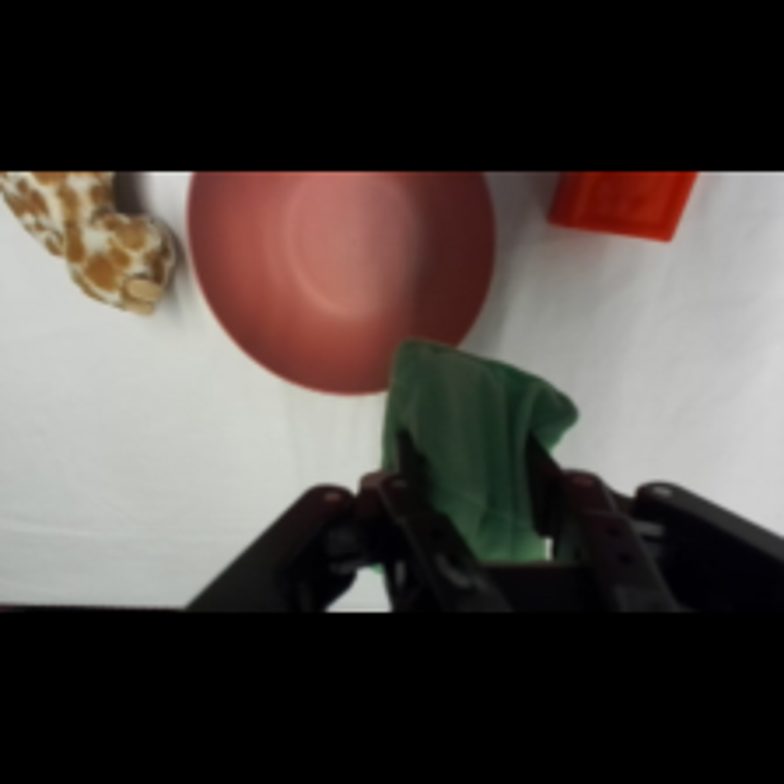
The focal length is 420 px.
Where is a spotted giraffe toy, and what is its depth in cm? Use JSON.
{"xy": [127, 264], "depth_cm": 26.1}
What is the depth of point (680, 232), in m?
0.264
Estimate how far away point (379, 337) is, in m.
0.304
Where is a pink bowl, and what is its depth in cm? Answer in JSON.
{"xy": [320, 274], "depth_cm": 30.0}
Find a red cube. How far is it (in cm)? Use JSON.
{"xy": [649, 204], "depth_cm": 22.0}
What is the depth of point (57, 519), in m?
0.438
